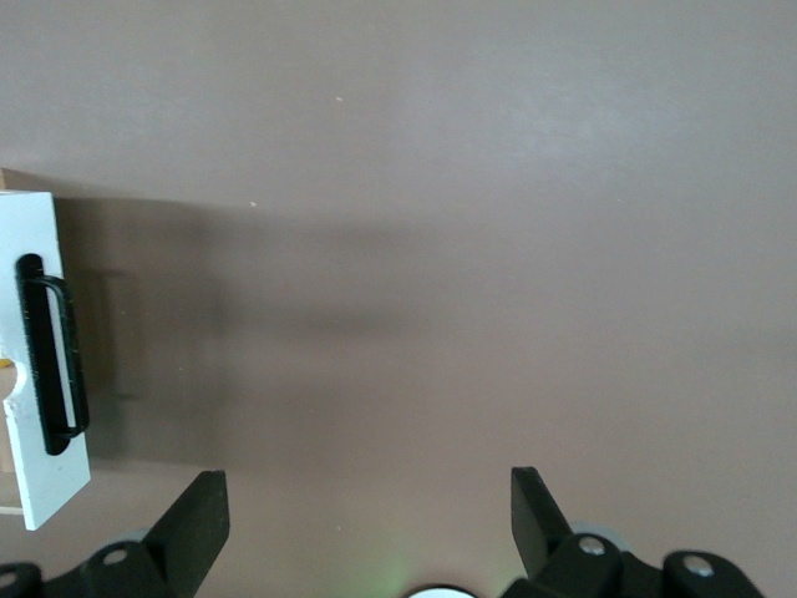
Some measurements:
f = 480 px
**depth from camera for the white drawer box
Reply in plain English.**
I'd say 48.1 centimetres.

